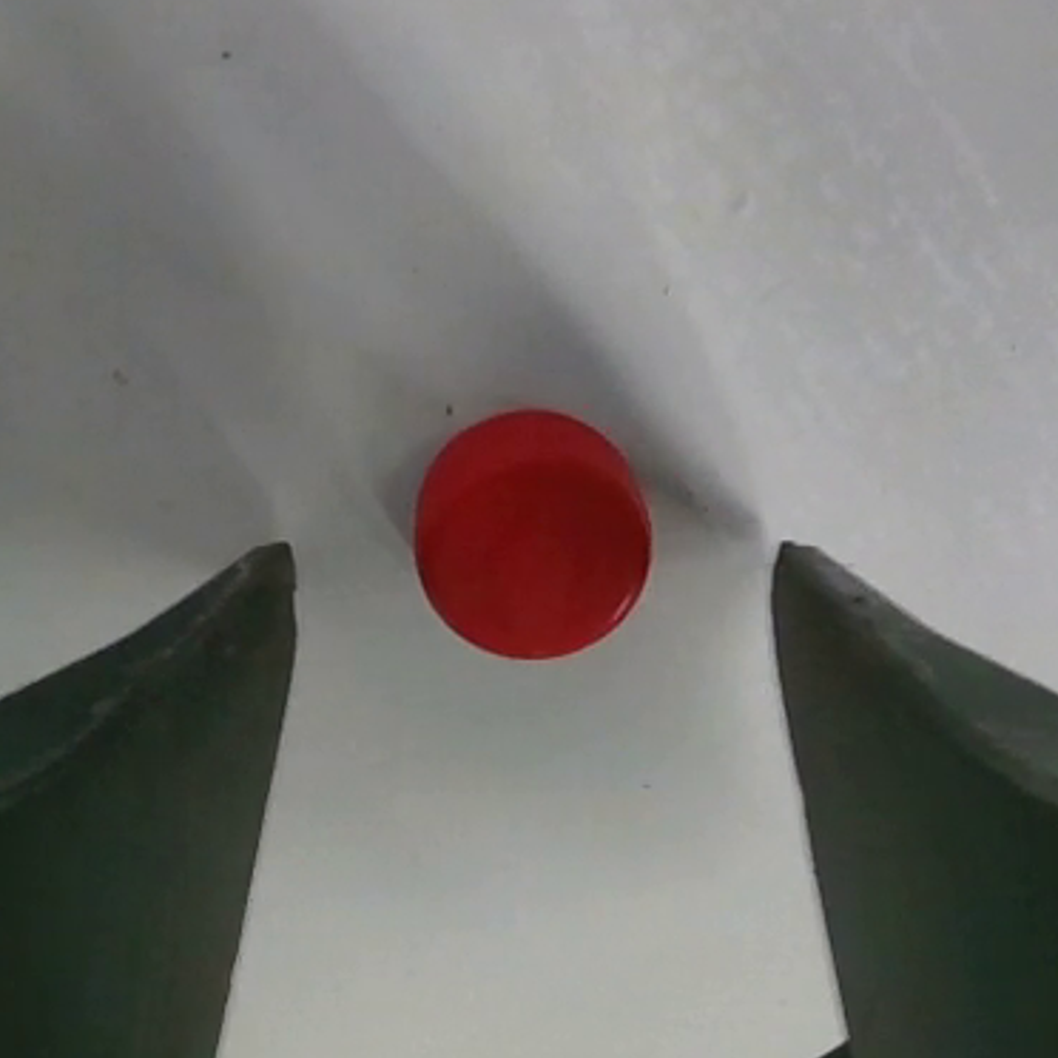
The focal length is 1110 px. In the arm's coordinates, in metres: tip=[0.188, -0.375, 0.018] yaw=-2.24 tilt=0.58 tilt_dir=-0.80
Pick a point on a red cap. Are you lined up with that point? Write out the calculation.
Red cap: pixel (533, 524)
Where the gripper would land: (533, 572)
Offset right in the image: about 0.000 m
Offset up in the image: about 0.009 m
Image right, in the arm's axes = (cos(yaw), sin(yaw)) = (cos(-2.24), sin(-2.24)) = (-0.620, -0.784)
Image up, in the arm's axes = (-sin(yaw), cos(yaw)) = (0.784, -0.620)
Move = offset right * image right + offset up * image up = 0.000 * (-0.620, -0.784) + 0.009 * (0.784, -0.620) = (0.007, -0.006) m
New position = tip + move = (0.188, -0.375) + (0.007, -0.006) = (0.195, -0.381) m
Distance to move = sqrt(0.007^2 + (-0.006)^2) = 0.009 m
Lined up (within 0.02 m)? 0.009 < 0.02, so yes
